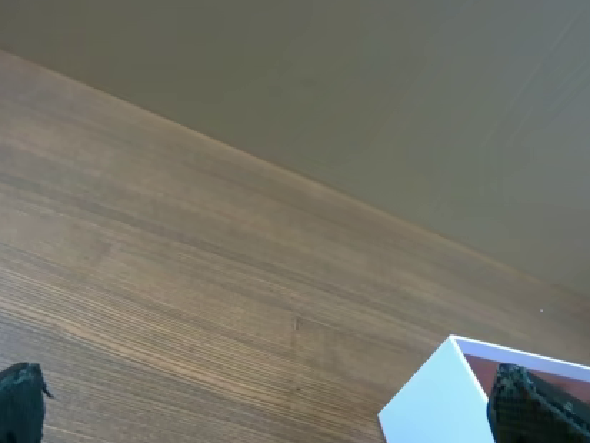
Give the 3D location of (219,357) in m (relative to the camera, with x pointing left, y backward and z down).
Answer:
(0.053, -0.321, 0.095)

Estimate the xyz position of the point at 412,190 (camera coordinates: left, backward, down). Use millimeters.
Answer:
(-160, -648, -42)

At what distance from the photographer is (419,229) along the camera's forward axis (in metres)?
0.669

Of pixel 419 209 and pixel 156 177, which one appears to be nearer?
pixel 156 177

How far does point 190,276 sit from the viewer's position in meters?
0.376

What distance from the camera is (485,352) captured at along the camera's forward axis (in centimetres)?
31.0

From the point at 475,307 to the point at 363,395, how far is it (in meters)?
0.251

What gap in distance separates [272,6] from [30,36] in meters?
0.303

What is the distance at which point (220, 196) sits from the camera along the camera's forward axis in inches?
19.76

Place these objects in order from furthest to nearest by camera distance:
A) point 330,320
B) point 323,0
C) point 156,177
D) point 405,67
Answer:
point 405,67 → point 323,0 → point 156,177 → point 330,320

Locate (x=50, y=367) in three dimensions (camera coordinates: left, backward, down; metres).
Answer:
(0.141, -0.259, 0.085)

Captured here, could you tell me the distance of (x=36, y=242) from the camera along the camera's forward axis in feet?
1.086

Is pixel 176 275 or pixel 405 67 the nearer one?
pixel 176 275

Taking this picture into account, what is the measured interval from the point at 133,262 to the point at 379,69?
1.219ft

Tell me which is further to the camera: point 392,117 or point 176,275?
point 392,117

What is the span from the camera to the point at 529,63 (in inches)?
21.55

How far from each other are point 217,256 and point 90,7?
0.354 m

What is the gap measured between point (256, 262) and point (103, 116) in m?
0.268

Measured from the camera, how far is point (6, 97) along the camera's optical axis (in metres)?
0.475

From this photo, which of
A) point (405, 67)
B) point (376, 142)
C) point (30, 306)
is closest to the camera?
point (30, 306)

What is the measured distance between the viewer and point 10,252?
1.028ft

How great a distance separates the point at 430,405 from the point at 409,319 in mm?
177

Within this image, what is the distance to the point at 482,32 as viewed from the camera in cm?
53.1
